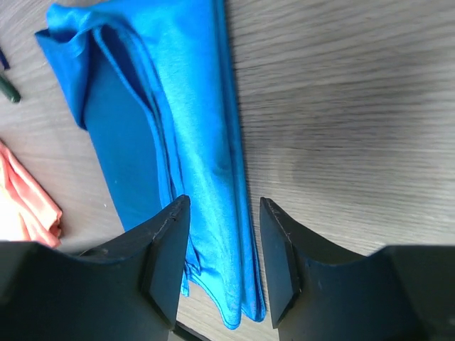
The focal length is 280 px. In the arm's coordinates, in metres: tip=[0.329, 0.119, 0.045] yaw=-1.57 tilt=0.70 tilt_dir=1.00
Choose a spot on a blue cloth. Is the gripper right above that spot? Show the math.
Blue cloth: at (141, 67)
Going straight down, the gripper lands at: (255, 177)
Gap right in the image ≈ -0.073 m
Gap up in the image ≈ 0.060 m
Image right, in the arm's axes = (cos(yaw), sin(yaw)) = (cos(-1.57), sin(-1.57)) = (0.001, -1.000)
Image up, in the arm's axes = (-sin(yaw), cos(yaw)) = (1.000, 0.001)
Move = gap right × image right + gap up × image up = -0.073 × (0.001, -1.000) + 0.060 × (1.000, 0.001) = (0.060, 0.073) m
New position = tip + move = (0.329, 0.119) + (0.060, 0.073) = (0.389, 0.192) m
Distance to move = √(0.060² + 0.073²) = 0.094 m
Lined up (within 0.02 m)? 0.094 ≥ 0.02, so no
